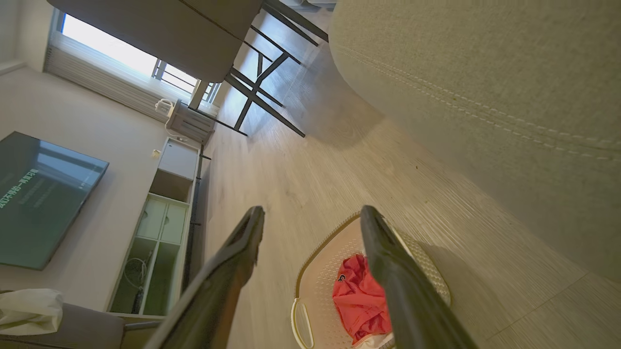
> What is the depth value of the surface at (173, 145), in metres?
2.570 m
> Depth estimate for the surface at (522, 245), please. Answer in metres.
0.376 m
> 0.07 m: is the surface at (560, 171) farther than that from the camera? True or false?
true
